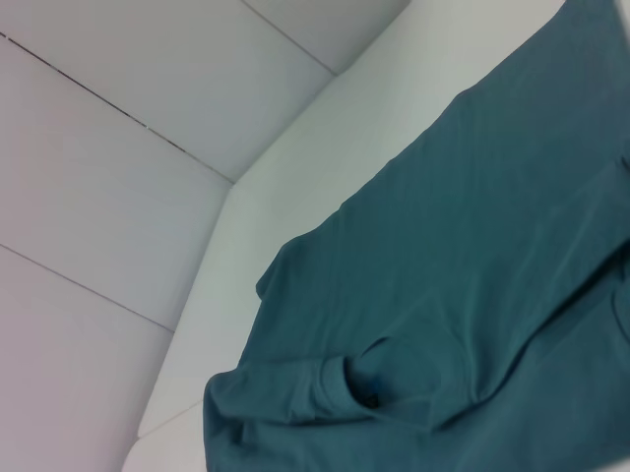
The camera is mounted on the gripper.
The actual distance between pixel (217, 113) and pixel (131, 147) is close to 19 centimeters.
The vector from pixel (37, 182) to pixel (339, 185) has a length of 60 centimeters.
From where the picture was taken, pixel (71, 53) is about 115 centimeters away.
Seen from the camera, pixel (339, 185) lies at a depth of 78 centimeters.
